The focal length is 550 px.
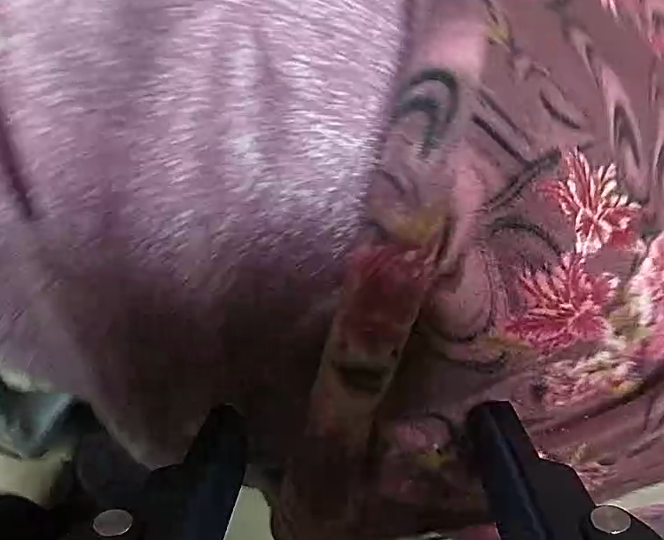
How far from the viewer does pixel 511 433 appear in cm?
9.6

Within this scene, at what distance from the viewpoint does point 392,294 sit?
0.09 m

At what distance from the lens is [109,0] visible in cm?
8.4

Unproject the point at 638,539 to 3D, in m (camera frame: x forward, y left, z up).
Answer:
(0.063, -0.043, -0.038)

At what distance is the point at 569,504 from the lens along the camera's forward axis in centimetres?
7.6

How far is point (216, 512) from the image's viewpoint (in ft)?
0.28

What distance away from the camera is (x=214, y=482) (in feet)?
0.28

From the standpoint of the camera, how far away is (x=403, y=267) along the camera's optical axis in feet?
0.30

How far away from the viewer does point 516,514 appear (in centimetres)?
8.1

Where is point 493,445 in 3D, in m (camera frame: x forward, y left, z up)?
(0.096, -0.029, -0.032)

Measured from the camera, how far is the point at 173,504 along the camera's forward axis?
0.253ft
